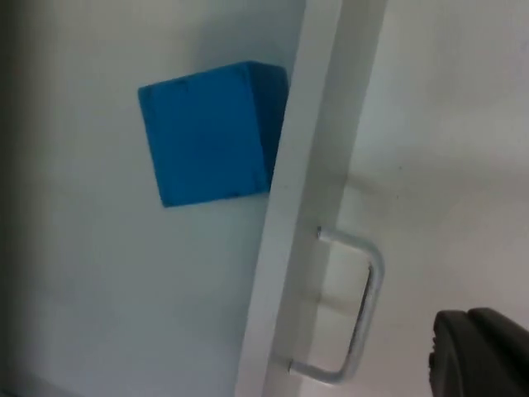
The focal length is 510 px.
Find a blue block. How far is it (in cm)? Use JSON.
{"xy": [211, 133], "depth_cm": 19.7}
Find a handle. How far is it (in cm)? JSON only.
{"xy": [363, 312], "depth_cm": 24.3}
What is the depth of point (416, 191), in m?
0.222
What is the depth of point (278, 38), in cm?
24.2
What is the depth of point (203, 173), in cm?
20.1
